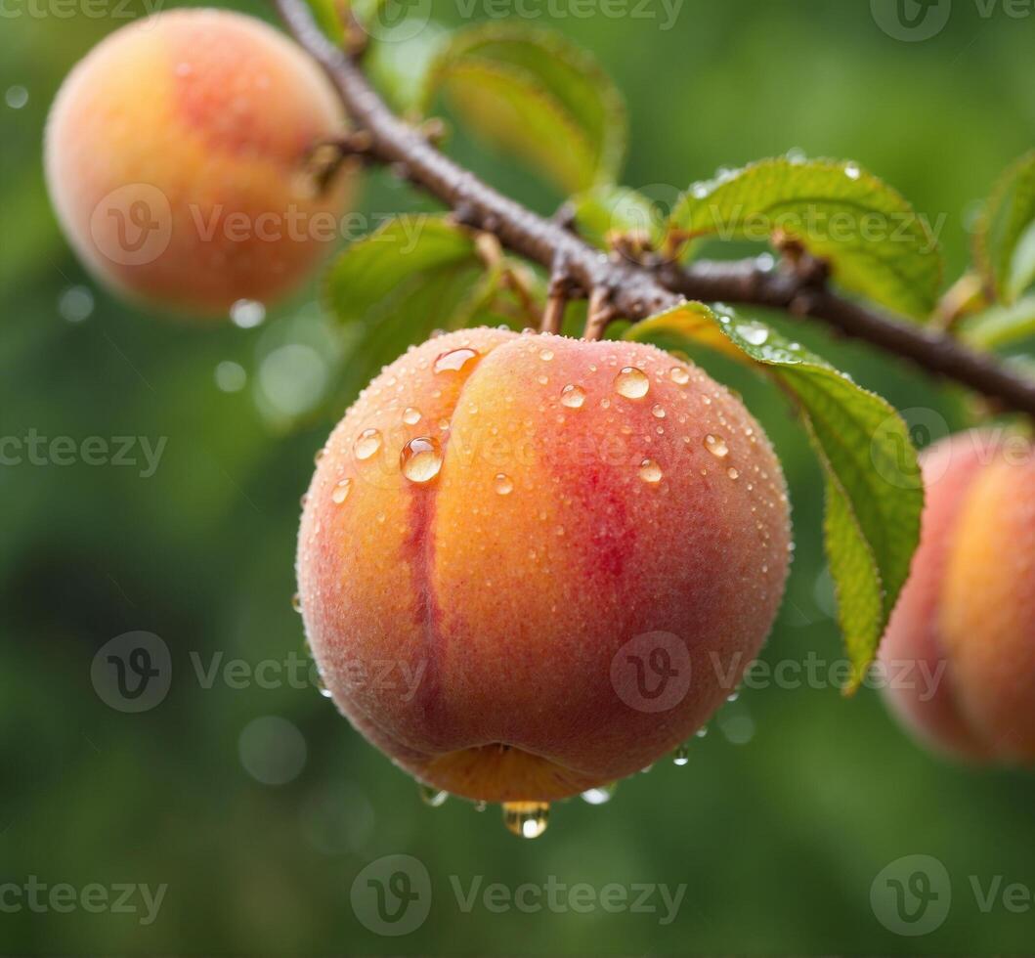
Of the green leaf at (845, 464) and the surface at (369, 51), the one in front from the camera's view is the green leaf at (845, 464).
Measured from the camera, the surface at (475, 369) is 27cm away.
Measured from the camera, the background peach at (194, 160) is 36cm away.
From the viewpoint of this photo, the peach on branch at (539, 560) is 26cm away.
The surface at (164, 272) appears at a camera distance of 38cm.
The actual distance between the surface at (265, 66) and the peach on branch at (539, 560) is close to 16cm.
